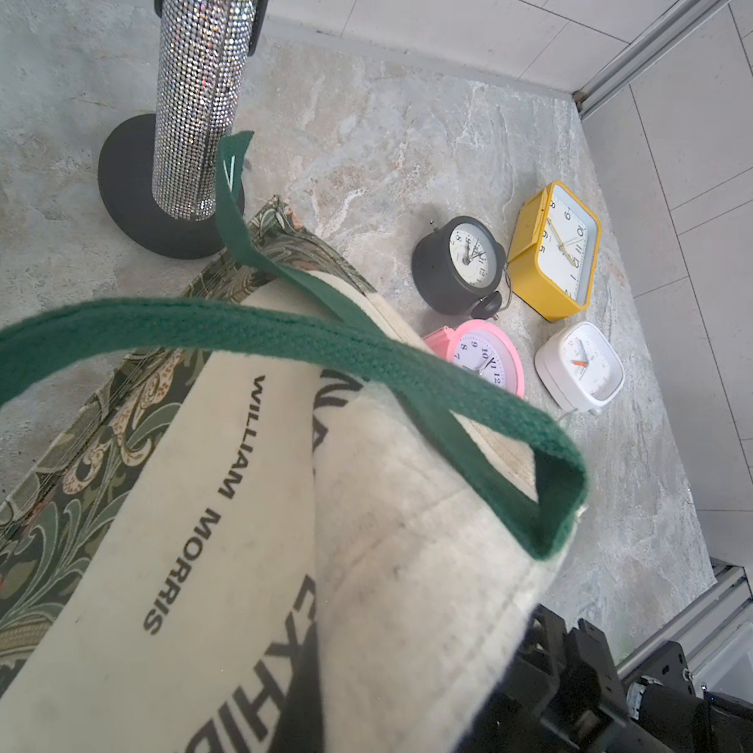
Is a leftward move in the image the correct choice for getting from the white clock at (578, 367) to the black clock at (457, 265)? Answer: Yes
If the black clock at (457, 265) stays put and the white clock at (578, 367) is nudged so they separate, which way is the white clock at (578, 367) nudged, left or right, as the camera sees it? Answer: Right
